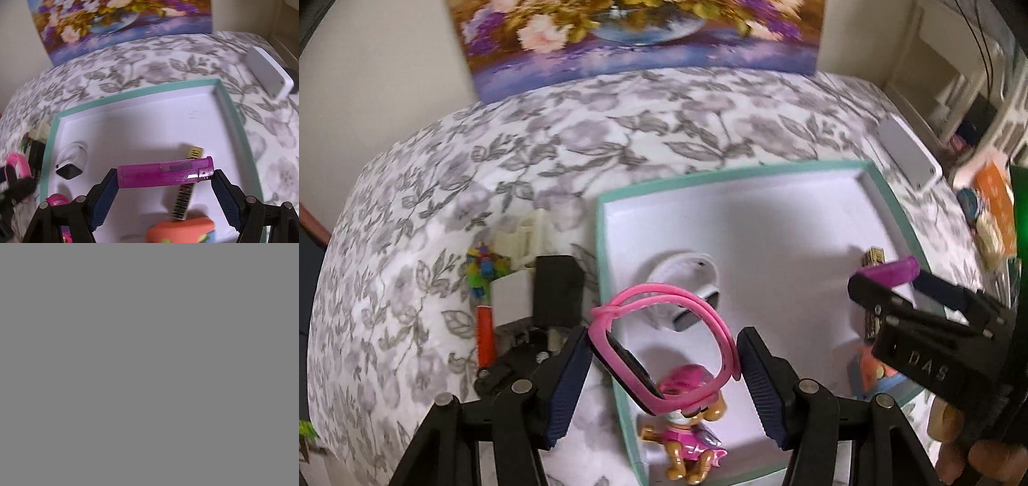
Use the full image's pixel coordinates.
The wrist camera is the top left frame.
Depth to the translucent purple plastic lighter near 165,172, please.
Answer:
It's roughly 10.4 cm from the lens.
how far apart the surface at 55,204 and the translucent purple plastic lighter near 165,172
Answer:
It comes to 15.2 cm.
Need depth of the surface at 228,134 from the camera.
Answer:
16.3 cm from the camera.
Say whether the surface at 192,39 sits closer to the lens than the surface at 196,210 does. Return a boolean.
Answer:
false
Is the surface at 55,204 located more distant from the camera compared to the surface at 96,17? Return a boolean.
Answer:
false
